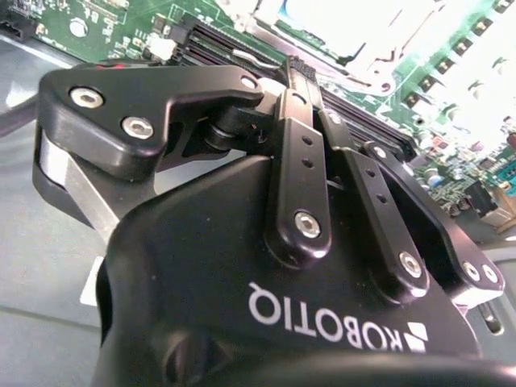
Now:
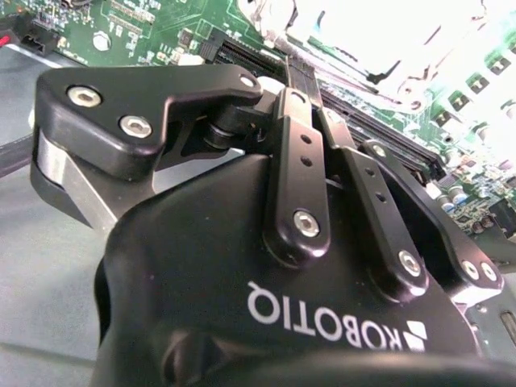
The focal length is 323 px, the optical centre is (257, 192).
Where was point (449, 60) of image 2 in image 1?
[414, 42]
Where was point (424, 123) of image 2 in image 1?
[395, 105]
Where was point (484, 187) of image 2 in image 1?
[459, 169]
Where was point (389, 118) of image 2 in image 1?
[360, 100]
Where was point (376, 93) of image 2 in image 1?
[346, 75]
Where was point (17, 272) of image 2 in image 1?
out of view
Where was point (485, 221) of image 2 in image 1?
[462, 203]
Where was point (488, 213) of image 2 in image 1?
[464, 195]
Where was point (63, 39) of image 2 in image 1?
[41, 25]
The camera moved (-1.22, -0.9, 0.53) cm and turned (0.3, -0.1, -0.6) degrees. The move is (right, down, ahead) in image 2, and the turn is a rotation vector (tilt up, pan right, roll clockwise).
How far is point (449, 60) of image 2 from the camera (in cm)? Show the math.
Match in image 1: (414, 42)
Lens distortion: small
Corrected for the turn = (414, 42) rotated by (-0.3, 0.1, 0.6) degrees = (416, 46)
Parallax in x = 416 - 449 = -33 px
Pixels from centre = 416 - 257 = 159 px
Depth = (focal length * move right - pixels from centre * move ahead) / parallax = (323 * (-1.22) - 159 * 0.53) / (-33) = (-394.06 - 84.27) / (-33) = -478.33 / (-33) = 14.5 cm
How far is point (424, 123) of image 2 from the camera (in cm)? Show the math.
Match in image 1: (395, 105)
Lens distortion: small
Corrected for the turn = (395, 105) rotated by (-0.3, 0.1, 0.6) degrees = (396, 108)
Parallax in x = 396 - 424 = -28 px
Pixels from centre = 396 - 257 = 139 px
Depth = (focal length * move right - pixels from centre * move ahead) / parallax = (323 * (-1.22) - 139 * 0.53) / (-28) = (-394.06 - 73.67) / (-28) = -467.73 / (-28) = 16.7 cm
